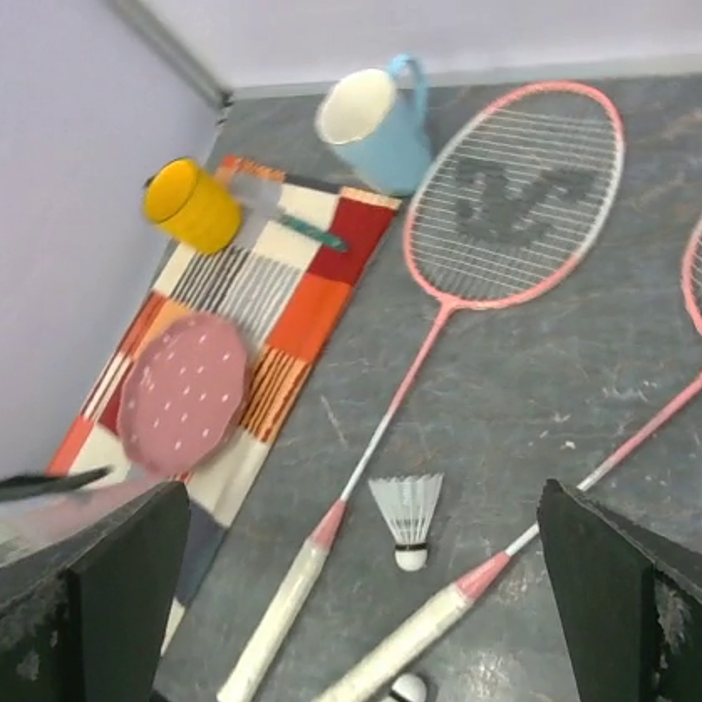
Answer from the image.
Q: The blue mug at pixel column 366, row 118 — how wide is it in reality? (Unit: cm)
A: 10.4 cm
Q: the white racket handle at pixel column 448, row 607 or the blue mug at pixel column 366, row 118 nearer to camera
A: the white racket handle
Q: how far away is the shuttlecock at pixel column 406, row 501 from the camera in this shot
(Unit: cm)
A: 52.6 cm
